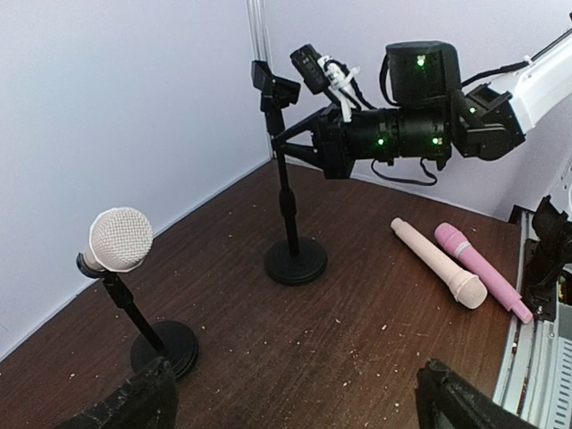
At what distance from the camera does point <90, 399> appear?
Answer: It's roughly 13.0in from the lens.
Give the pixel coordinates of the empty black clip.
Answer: <273, 89>
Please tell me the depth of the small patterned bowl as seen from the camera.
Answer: There isn't a small patterned bowl in this view.
